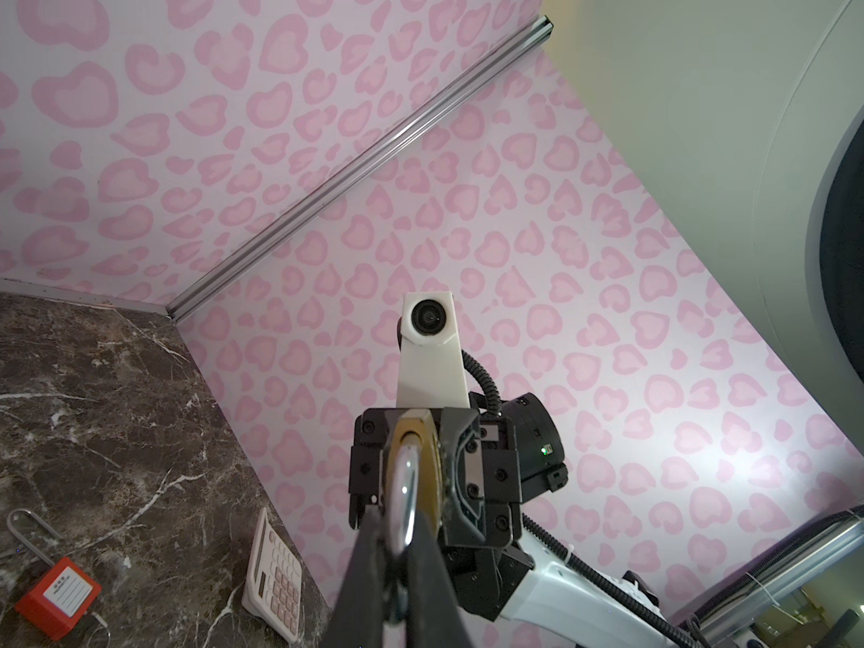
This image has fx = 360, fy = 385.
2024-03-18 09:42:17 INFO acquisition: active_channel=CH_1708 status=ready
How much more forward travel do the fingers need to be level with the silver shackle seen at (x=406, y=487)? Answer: Approximately 0.9cm.
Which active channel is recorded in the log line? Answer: The active channel recorded in the log line is CH_1708.
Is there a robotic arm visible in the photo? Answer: Yes, there is.
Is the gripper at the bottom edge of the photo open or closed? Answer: It appears closed.
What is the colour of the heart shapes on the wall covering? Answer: Pink
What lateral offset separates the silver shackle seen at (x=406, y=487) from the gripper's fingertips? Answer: 0.5cm to the right.
